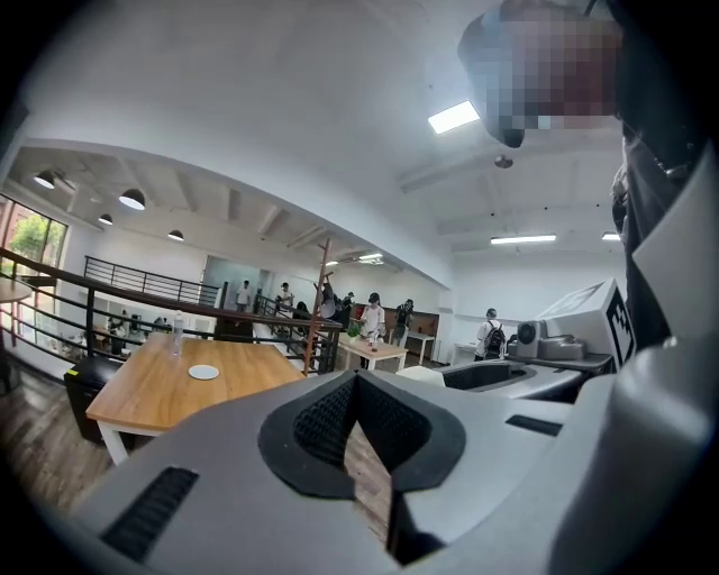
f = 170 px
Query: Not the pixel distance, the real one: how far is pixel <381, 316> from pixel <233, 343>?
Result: 2.31m.
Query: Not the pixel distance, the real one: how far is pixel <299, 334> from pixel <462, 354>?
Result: 3.75m.
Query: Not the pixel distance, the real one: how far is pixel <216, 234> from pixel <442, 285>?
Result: 7.49m.
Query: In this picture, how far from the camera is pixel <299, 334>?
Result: 3.02m.
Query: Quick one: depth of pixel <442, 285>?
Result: 3.81m.
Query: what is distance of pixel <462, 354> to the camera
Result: 3.57m.
